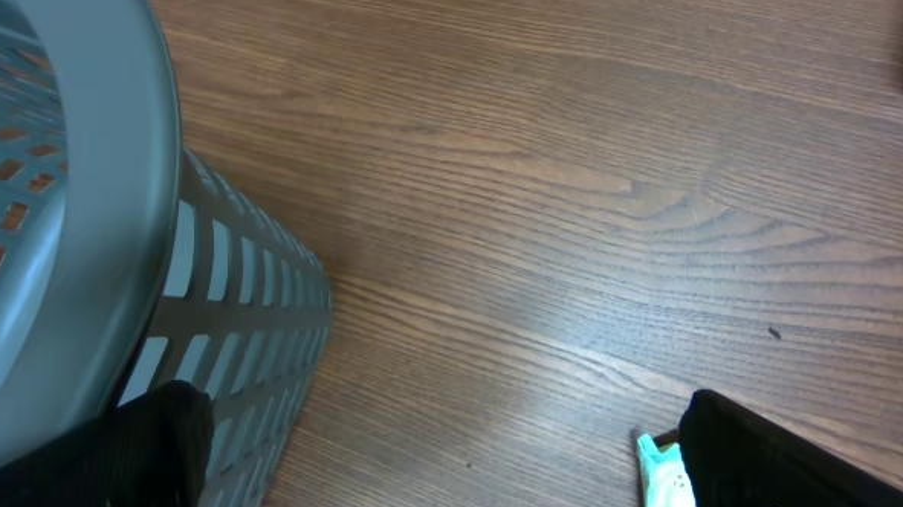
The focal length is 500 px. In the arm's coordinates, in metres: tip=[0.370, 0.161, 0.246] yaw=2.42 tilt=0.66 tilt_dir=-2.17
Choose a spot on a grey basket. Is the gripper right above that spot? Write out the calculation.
Grey basket: pixel (122, 260)
Spot straight below the gripper: (472, 358)
Error right in the image: about -0.049 m
Error up in the image: about 0.025 m
Image right, in the arm's axes = (cos(yaw), sin(yaw)) = (cos(2.42), sin(2.42)) = (-0.751, 0.661)
Image up, in the arm's axes = (-sin(yaw), cos(yaw)) = (-0.661, -0.751)
Move = error right * image right + error up * image up = -0.049 * (-0.751, 0.661) + 0.025 * (-0.661, -0.751) = (0.020, -0.051) m
Goal = tip + move = (0.370, 0.161) + (0.020, -0.051) = (0.390, 0.110) m
Distance to move = sqrt(0.020^2 + (-0.051)^2) = 0.055 m
Lined up (within 0.02 m)? 0.055 >= 0.02, so no
